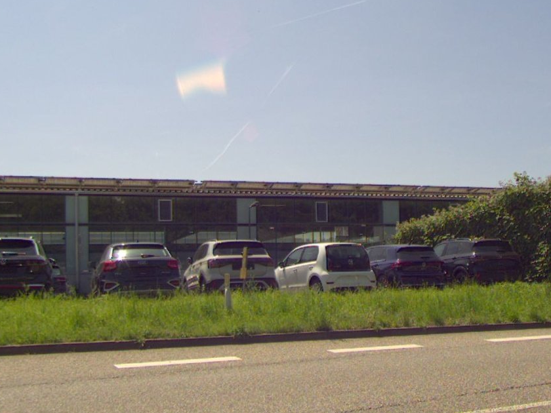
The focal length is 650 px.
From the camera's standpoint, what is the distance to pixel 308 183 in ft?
116

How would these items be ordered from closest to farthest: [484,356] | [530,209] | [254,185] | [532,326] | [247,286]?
[484,356] → [532,326] → [247,286] → [530,209] → [254,185]

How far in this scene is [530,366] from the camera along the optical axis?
7383 millimetres

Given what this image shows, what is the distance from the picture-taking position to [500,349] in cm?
863

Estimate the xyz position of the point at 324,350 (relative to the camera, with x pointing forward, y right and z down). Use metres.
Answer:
(8.55, 0.65, 1.85)

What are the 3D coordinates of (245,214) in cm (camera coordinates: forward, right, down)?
(3017, -139, 34)

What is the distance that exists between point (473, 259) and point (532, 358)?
9.50 metres

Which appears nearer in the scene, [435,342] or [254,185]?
[435,342]

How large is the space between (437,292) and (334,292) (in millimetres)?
2248

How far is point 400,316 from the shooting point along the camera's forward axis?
11.3 meters

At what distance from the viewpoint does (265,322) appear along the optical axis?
1021 cm

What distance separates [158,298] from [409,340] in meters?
4.28

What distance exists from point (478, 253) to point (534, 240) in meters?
2.17

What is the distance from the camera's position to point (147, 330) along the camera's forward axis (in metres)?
9.30

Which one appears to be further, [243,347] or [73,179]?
[73,179]

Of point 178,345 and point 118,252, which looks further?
point 118,252

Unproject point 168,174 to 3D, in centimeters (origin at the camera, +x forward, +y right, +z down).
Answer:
(3065, -504, -142)

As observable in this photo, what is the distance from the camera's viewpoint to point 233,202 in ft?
99.0

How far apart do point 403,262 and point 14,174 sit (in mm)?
19310

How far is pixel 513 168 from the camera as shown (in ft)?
62.7

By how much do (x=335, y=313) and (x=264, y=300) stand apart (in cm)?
127

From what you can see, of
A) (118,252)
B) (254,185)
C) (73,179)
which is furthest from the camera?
(254,185)

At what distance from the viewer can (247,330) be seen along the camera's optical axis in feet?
32.5
